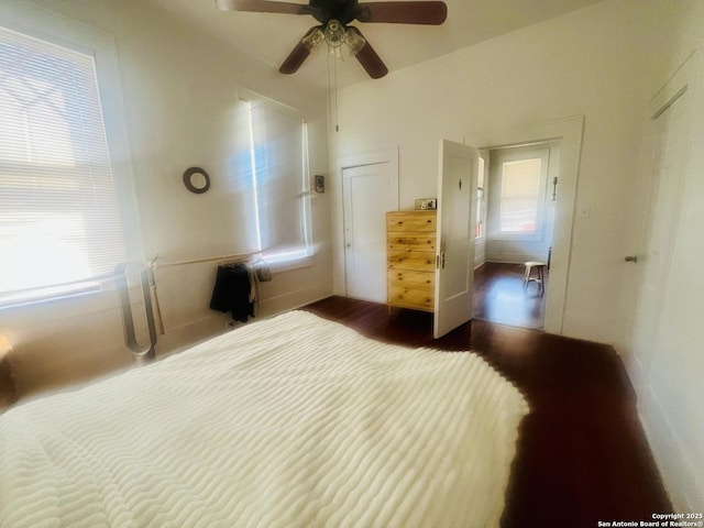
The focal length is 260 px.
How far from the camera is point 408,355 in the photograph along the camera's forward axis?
1.14m

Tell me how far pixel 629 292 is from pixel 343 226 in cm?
299

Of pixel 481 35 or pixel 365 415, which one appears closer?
pixel 365 415

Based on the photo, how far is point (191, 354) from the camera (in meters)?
1.13

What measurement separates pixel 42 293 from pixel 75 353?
465 millimetres

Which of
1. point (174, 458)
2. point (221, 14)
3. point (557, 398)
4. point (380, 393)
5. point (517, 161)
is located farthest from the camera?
point (517, 161)

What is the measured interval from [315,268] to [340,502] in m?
3.25

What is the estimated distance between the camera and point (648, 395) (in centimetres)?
145

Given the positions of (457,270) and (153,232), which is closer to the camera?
(153,232)

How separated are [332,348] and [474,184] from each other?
2377 millimetres

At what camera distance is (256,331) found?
1.35 m

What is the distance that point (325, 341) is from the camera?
1.25m

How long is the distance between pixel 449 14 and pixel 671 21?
5.03 feet

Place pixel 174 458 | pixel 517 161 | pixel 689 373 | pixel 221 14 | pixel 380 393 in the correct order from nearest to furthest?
pixel 174 458 < pixel 380 393 < pixel 689 373 < pixel 221 14 < pixel 517 161

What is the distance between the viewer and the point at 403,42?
98.8 inches

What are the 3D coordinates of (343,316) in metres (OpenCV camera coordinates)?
(-0.10, 0.64, 3.20)

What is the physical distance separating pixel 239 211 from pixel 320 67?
190 centimetres

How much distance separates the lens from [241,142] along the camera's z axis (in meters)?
2.66

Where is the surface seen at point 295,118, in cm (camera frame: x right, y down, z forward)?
(-70, -179, 321)

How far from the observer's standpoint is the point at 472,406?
0.80 metres

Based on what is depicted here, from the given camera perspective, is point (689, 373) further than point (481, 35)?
No

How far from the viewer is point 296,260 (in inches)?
134

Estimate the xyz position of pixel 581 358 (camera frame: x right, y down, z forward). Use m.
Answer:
(1.86, 0.76, 2.12)
